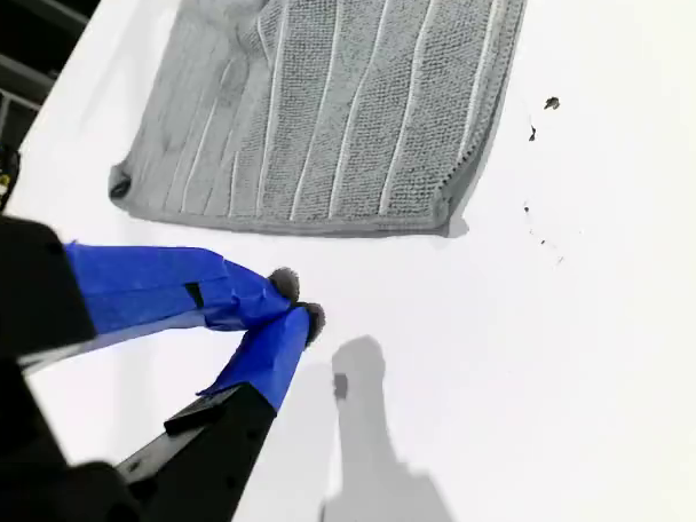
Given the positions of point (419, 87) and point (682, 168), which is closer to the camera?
point (682, 168)

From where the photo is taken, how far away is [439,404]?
12.2cm

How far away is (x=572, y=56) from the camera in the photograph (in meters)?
0.119

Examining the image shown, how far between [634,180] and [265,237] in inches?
4.90

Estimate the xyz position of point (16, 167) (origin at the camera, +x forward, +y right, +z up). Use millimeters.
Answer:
(562, -360, 101)

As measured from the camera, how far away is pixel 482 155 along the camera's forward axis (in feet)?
0.430

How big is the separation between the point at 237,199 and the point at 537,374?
139 millimetres

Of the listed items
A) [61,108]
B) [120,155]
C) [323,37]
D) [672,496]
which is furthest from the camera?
[61,108]

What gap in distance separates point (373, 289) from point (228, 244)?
85 millimetres

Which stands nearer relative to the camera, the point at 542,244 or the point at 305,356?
the point at 542,244

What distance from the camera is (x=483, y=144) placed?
0.131 metres

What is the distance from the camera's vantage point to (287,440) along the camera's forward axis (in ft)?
0.507

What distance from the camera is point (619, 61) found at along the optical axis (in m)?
0.111

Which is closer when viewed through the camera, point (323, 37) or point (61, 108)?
point (323, 37)

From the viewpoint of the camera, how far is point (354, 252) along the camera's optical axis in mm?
155

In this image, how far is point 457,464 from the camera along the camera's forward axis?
0.115m

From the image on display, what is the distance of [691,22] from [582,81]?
2.2cm

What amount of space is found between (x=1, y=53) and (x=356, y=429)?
2.943 m

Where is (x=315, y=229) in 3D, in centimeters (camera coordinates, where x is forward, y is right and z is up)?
(16.8, -1.1, 1.0)

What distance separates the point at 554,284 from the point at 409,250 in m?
0.042

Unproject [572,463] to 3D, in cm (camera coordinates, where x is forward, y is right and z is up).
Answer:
(9.9, 4.3, -3.8)

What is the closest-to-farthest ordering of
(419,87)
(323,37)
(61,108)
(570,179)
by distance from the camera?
(570,179), (419,87), (323,37), (61,108)

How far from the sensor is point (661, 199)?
9.9cm
